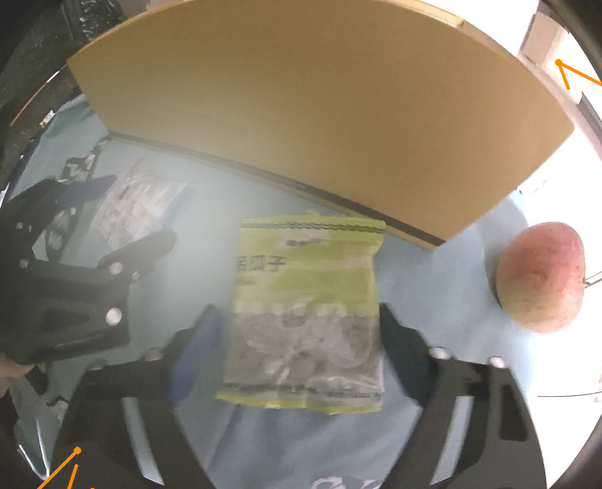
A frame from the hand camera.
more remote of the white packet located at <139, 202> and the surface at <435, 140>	white packet located at <139, 202>
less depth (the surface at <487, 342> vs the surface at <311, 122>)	surface at <311, 122>
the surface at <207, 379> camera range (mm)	106
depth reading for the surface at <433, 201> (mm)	97
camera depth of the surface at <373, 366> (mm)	94
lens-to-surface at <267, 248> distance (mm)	123
